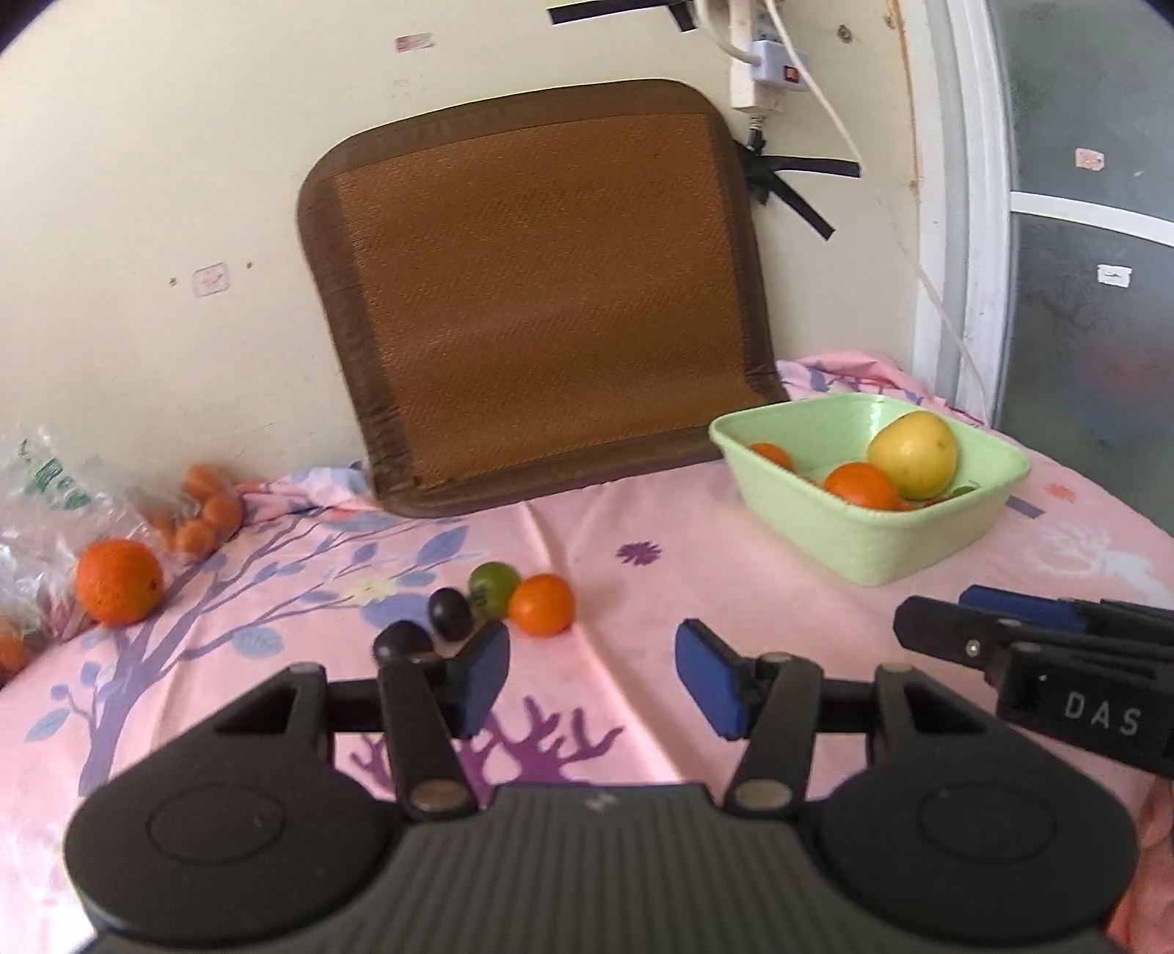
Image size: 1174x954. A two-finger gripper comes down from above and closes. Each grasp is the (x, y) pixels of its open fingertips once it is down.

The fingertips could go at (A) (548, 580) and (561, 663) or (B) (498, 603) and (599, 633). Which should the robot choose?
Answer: A

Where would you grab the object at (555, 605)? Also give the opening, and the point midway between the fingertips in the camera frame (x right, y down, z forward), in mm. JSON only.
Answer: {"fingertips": [[502, 644], [580, 593]], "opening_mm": 51, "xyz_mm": [-28, 54, 259]}

